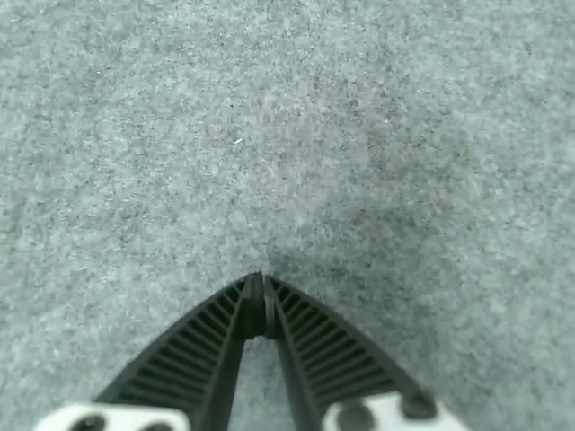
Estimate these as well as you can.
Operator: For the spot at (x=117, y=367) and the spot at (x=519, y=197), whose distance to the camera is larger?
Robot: spot at (x=519, y=197)
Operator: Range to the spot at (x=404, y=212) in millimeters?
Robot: 168
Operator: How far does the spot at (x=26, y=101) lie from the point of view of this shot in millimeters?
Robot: 173
